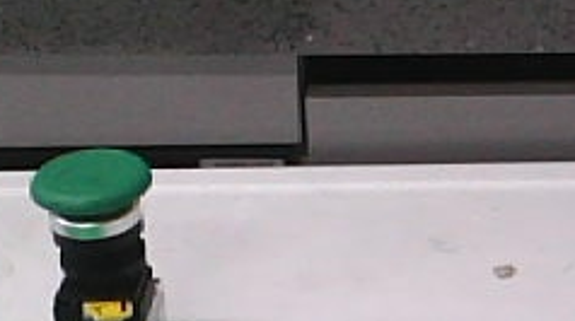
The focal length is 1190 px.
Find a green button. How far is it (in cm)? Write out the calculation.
Pixel: (102, 182)
Endpoints: (32, 183), (150, 183)
Apparent span = 150 - 32 = 118 px
Physical span ~ 3.7 cm
Distance = focal length * physical span / apparent span = 1190 * 3.7 / 118 = 37.3 cm
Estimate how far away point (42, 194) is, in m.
0.379
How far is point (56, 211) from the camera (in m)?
0.377
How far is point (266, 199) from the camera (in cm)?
53.2
